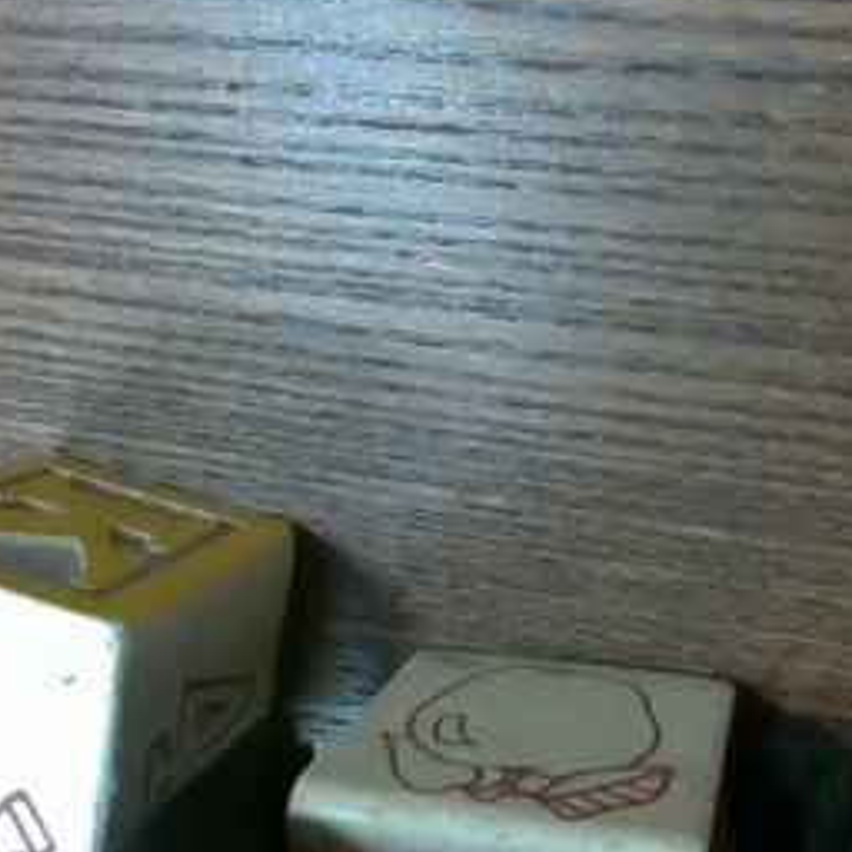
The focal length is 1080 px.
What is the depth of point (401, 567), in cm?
10.6
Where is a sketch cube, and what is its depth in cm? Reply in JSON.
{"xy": [514, 807], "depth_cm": 7.6}
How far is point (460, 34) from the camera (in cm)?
9.7
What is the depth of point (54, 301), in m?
0.111
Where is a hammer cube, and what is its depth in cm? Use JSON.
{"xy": [34, 720], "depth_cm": 8.2}
